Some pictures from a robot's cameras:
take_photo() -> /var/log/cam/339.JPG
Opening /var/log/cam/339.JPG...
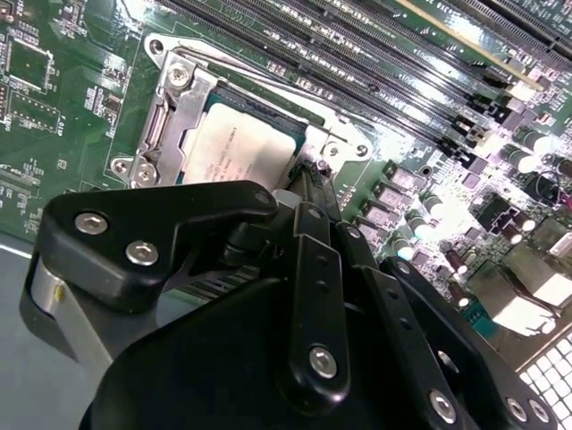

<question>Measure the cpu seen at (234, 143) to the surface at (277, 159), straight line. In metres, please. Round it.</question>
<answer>0.02</answer>
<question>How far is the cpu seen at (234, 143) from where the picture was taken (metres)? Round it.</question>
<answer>0.15</answer>
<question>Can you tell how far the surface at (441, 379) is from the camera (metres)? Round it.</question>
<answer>0.07</answer>
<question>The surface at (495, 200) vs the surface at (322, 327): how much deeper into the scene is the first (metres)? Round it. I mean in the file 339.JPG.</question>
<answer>0.10</answer>
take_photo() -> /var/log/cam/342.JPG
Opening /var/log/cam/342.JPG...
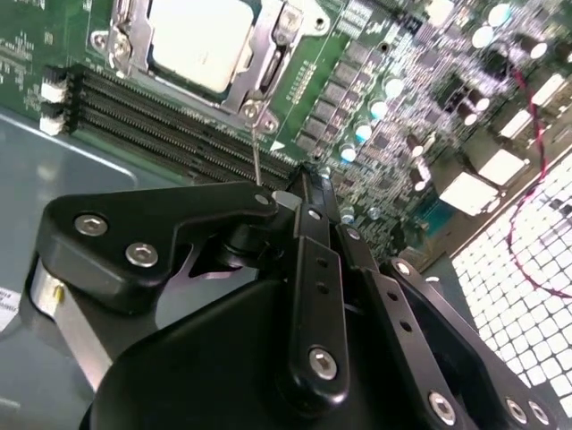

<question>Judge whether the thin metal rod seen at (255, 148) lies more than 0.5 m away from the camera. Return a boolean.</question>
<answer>False</answer>
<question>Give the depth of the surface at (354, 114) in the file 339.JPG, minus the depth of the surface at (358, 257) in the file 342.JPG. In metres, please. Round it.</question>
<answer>0.04</answer>
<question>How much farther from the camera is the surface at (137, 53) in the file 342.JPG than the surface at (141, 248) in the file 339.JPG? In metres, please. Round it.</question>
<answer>0.10</answer>
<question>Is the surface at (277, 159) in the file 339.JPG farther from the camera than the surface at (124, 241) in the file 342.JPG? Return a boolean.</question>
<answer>True</answer>
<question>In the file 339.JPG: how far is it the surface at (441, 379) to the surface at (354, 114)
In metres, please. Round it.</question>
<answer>0.11</answer>
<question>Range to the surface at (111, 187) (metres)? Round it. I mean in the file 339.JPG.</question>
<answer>0.17</answer>
